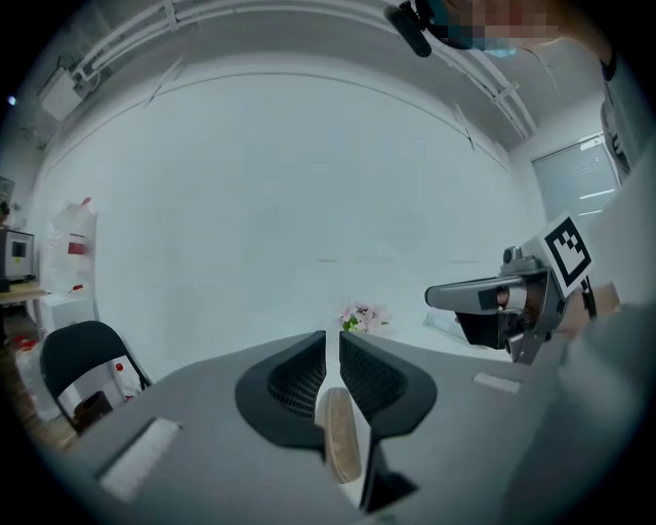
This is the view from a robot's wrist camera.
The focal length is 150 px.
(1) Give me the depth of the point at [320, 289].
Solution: 53.8 cm or so.
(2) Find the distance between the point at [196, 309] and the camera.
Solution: Its depth is about 43.6 cm.
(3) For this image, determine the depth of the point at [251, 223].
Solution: It's about 49.3 cm away.
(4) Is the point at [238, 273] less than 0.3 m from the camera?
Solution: no
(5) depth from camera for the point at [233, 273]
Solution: I'd estimate 47.5 cm.
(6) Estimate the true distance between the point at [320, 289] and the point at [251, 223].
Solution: Around 33.4 cm.
